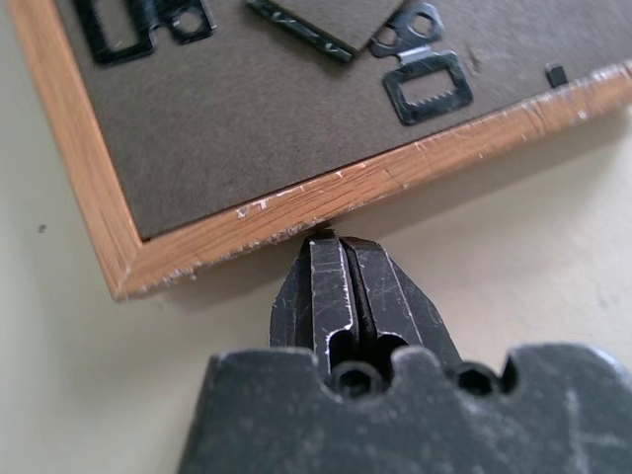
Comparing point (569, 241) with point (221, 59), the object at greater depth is point (569, 241).
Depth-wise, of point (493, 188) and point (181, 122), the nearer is point (181, 122).
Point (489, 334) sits 11.3 centimeters from the camera.
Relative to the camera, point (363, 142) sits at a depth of 9.9 centimeters.
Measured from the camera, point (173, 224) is 9.2 centimeters away.
